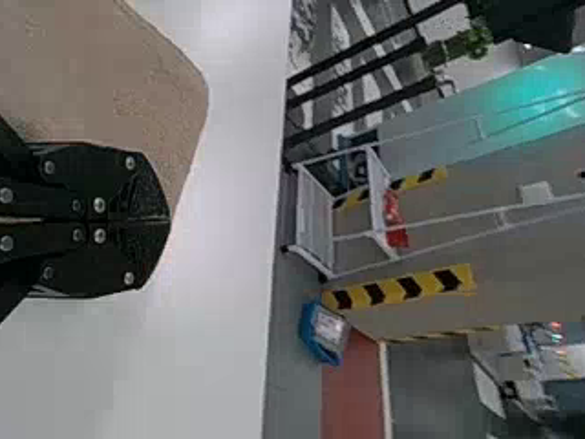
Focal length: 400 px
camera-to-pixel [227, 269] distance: 36 centimetres
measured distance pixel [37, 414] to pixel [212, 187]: 22 centimetres
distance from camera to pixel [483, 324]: 231 centimetres
